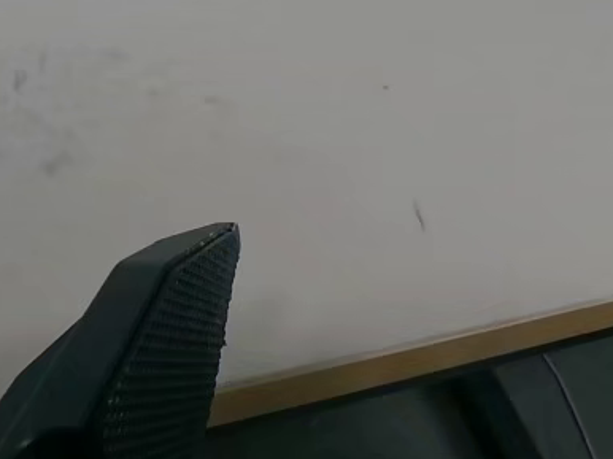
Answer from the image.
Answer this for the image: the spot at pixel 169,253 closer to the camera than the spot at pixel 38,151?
Yes.
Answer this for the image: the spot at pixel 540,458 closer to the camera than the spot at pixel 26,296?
No.
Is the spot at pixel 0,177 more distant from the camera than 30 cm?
No.
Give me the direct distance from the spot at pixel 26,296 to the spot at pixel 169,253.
9.2 cm.
